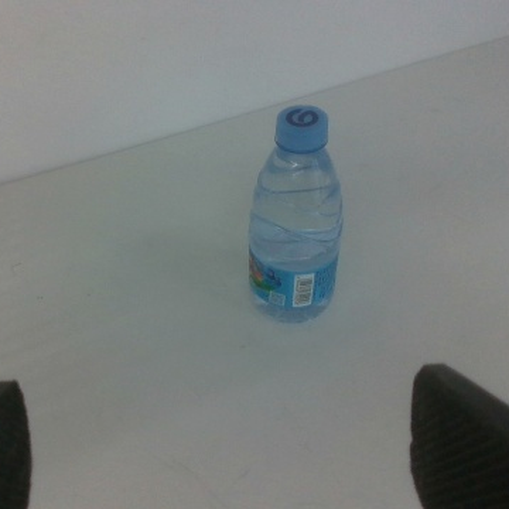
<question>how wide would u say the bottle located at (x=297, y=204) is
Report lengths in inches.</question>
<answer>2.3 in</answer>
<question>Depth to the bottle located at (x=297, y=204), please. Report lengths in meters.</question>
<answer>0.394 m</answer>
